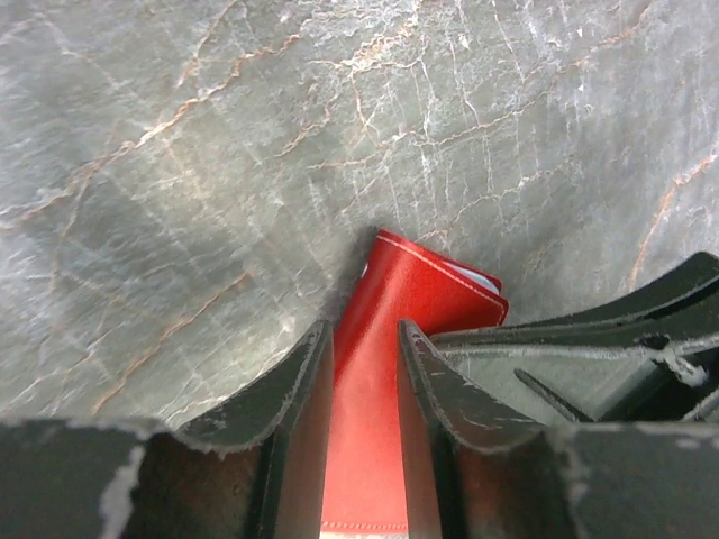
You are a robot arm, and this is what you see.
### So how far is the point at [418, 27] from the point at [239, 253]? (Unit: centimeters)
9.7 cm

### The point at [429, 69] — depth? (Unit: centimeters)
17.1 cm

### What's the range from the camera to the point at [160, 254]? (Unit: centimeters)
13.5 cm

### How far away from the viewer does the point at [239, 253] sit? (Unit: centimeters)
14.8 cm

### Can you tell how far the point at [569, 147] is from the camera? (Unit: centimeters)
22.9 cm

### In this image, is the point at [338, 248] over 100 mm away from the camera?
yes

